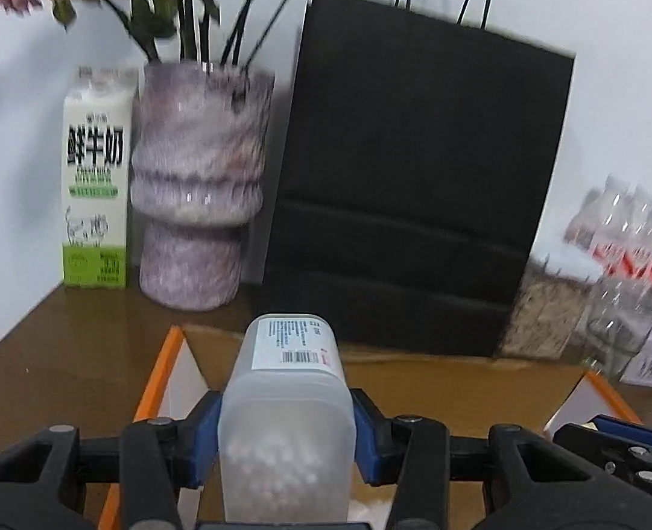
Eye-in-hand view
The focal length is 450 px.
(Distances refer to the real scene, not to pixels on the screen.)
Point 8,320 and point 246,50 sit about 53.3 cm from each other.
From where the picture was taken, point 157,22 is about 33.4 cm away.
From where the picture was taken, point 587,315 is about 46.2 cm away.
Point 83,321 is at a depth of 38.5 cm.
